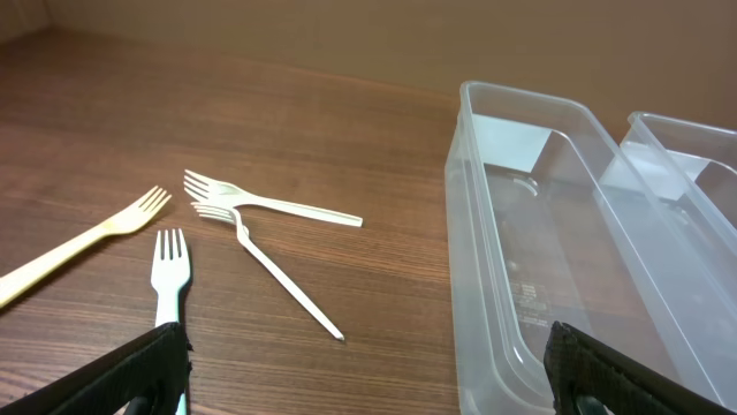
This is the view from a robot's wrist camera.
Q: Answer left or right: which side of the white plastic utensil at (215, 212) is the hand on in the photo?
A: right
Q: What direction should the gripper shift laterally to get closer to the cream fork at (134, 217)?
A: left
Q: Which lateral direction should the end effector move to line up with the white fork at (205, 189)?
A: left
